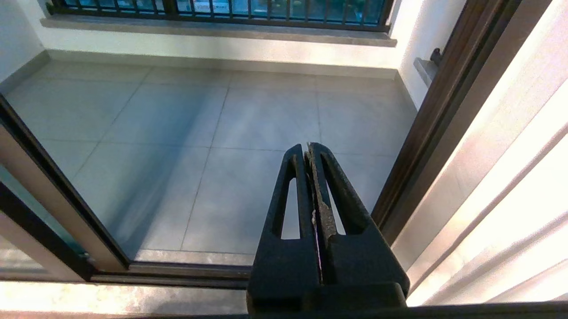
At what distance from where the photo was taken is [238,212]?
124.5 centimetres

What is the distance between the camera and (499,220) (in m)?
0.435

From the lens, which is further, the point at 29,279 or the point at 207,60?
the point at 207,60

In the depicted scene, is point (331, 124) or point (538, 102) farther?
point (331, 124)

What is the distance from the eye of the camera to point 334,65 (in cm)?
205.1

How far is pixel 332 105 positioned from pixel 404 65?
0.642m

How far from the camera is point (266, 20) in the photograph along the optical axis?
194.0 centimetres

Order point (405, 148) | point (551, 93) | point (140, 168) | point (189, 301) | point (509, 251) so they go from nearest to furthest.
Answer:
point (551, 93) → point (509, 251) → point (405, 148) → point (189, 301) → point (140, 168)

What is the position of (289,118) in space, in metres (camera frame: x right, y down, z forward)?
(0.019, -0.256, 1.690)

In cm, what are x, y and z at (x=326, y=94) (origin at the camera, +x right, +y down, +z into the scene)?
(26.6, -44.1, 186.5)

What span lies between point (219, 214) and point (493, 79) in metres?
1.079

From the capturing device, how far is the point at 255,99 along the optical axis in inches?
70.85

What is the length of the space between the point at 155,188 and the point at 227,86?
2.860ft

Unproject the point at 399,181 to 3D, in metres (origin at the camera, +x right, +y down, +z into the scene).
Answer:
(0.259, 0.047, 0.650)

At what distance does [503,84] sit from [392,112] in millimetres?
1403

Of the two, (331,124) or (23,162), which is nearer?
(23,162)

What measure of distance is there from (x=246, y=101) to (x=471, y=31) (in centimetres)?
147.2

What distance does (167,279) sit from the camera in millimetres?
1009

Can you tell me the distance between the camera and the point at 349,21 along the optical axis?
1.985 metres

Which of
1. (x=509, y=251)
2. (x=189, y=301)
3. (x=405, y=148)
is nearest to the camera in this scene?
(x=509, y=251)

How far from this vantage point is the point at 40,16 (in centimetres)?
182.9

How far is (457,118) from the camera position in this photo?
0.442 metres

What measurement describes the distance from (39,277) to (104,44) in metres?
1.593
